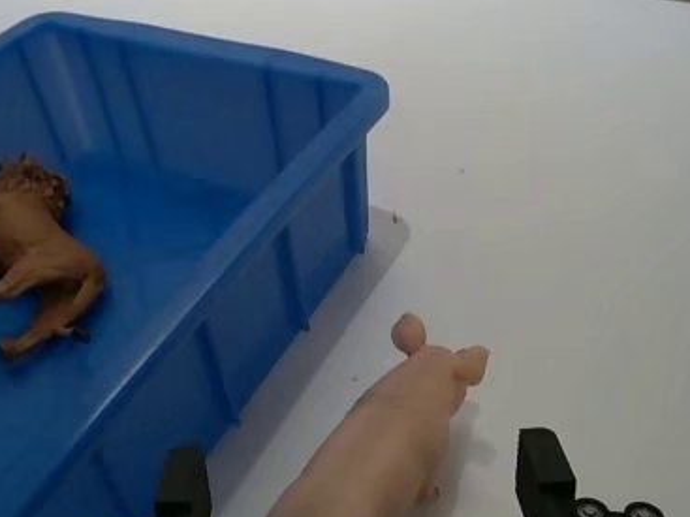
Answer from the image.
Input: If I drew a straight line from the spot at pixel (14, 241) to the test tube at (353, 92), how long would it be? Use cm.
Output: I can't spot any test tube.
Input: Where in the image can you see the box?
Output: (217, 47)
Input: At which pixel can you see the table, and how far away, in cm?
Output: (685, 194), 32.7 cm
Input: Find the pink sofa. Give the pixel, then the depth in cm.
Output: I'd need a view that shows the pink sofa, and this one doesn't.
